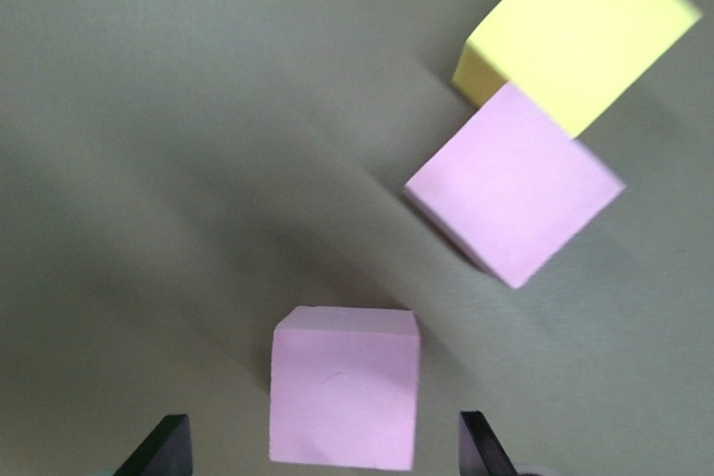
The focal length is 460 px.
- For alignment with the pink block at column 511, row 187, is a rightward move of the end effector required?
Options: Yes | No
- Yes
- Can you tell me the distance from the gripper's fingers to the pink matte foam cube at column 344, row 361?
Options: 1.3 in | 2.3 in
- 1.3 in
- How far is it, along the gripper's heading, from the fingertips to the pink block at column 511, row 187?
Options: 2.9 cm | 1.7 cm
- 2.9 cm
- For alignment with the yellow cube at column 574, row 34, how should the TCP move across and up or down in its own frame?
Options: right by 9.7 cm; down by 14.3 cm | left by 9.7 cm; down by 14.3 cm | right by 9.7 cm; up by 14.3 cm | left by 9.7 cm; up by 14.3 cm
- right by 9.7 cm; up by 14.3 cm
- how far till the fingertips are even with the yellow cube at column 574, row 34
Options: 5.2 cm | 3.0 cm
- 3.0 cm
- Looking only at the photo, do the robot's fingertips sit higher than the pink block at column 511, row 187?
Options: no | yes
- no
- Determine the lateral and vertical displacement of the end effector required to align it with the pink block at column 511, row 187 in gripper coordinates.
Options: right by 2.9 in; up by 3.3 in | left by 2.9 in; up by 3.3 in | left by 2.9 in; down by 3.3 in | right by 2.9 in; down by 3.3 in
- right by 2.9 in; up by 3.3 in
